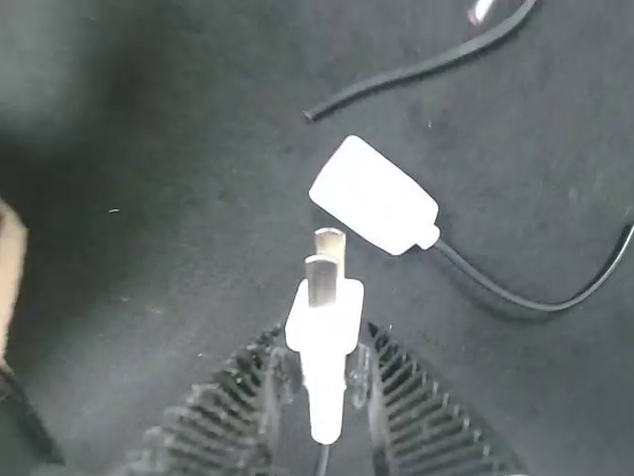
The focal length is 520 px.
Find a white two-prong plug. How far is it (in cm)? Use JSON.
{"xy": [323, 324], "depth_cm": 10.3}
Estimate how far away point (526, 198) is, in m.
0.245
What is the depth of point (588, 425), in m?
0.270
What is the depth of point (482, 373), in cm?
26.1
